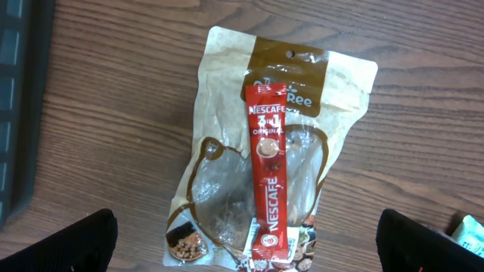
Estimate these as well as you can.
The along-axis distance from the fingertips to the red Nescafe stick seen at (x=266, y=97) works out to 0.124 m.
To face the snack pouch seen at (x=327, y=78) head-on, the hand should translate 0.075 m to the right and 0.023 m up.
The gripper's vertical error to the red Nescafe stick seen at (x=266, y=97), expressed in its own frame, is 0.013 m up.
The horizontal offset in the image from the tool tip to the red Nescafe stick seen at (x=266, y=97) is 0.020 m to the right.
